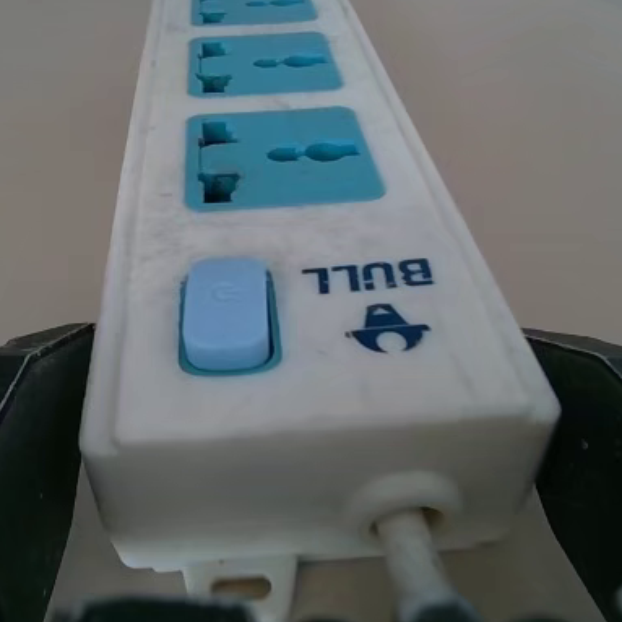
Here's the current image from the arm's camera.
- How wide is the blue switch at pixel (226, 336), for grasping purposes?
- 0.010 m.
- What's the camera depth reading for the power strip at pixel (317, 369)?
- 0.075 m.
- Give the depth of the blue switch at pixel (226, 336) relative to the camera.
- 0.075 m.
